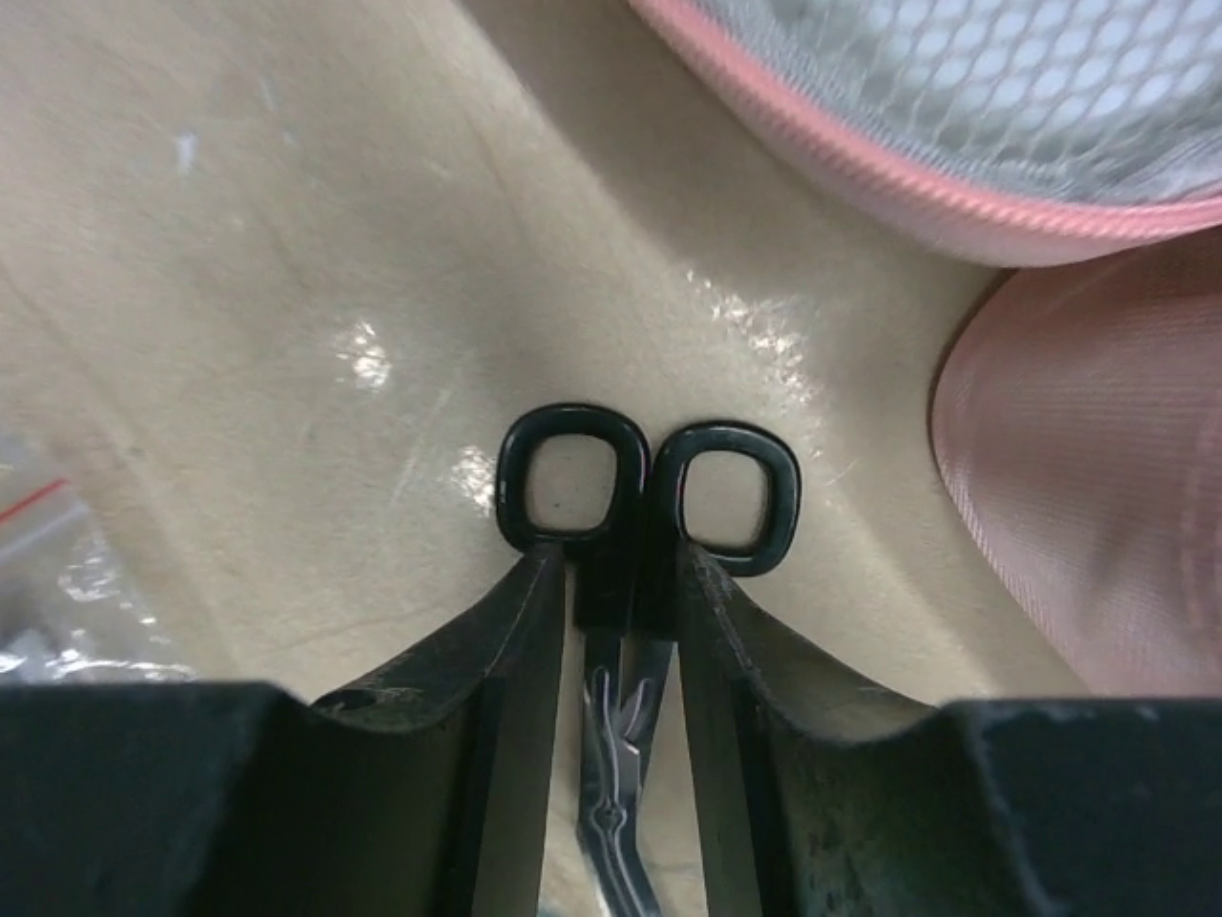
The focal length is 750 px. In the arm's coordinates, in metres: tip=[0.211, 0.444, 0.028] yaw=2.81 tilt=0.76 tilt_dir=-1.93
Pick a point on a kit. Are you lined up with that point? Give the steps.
Kit: pixel (1089, 478)
Where the gripper would land if it went straight down: (618, 552)
Offset right in the picture: about 0.067 m
Offset up in the picture: about 0.022 m
Picture right, in the arm's axes = (cos(yaw), sin(yaw)) = (cos(2.81), sin(2.81)) = (-0.946, 0.326)
Picture up, in the arm's axes = (-sin(yaw), cos(yaw)) = (-0.326, -0.946)
Move = offset right * picture right + offset up * picture up = 0.067 * (-0.946, 0.326) + 0.022 * (-0.326, -0.946) = (-0.071, 0.001) m
Goal = tip + move = (0.211, 0.444) + (-0.071, 0.001) = (0.140, 0.445) m
Length of the move = sqrt((-0.071)^2 + 0.001^2) = 0.071 m
Lined up (within 0.02 m)? 0.071 >= 0.02, so no
